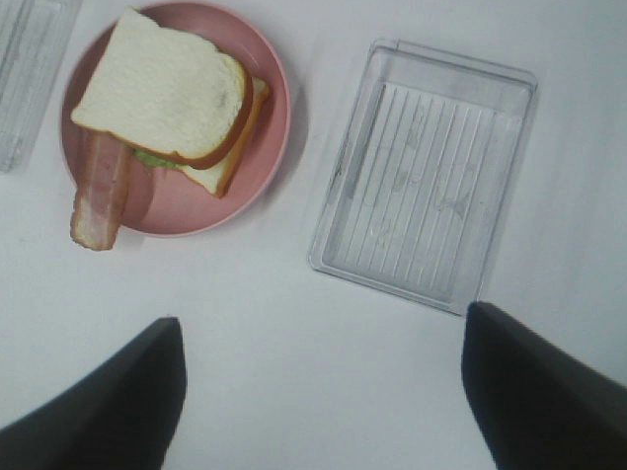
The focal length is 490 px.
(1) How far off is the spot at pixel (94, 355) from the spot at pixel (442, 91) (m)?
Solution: 0.382m
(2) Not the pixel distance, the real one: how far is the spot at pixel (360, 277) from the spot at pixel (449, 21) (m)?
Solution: 0.240m
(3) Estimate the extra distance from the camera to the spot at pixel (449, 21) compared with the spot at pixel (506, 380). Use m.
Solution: 0.336m
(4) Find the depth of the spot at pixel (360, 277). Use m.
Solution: 0.424m
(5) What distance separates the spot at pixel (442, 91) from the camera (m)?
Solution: 0.427m
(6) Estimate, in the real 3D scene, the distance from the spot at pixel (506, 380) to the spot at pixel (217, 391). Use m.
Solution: 0.365m
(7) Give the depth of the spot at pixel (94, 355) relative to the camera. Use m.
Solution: 0.441m
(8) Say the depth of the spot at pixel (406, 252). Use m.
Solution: 0.422m
